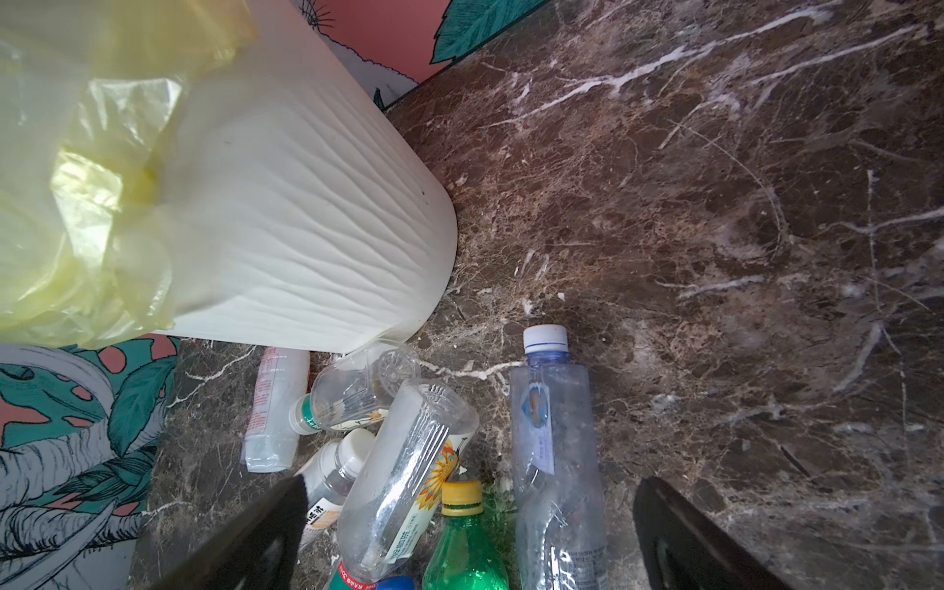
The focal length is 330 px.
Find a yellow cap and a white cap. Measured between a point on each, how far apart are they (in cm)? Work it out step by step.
Yellow cap: pixel (460, 492), depth ≈ 24.0 cm
White cap: pixel (545, 337), depth ≈ 23.7 cm
Difference across the image ≈ 12.2 cm
Depth difference = 24.0 − 23.7 = 0.3 cm
Straight-line distance = √(difference across the image² + depth difference²) = √(12.2² + 0.3²) = 12.2 cm
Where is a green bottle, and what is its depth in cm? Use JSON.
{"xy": [463, 566], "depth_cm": 22.2}
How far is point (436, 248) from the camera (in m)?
0.319
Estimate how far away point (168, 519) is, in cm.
50.2
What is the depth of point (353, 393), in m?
0.287
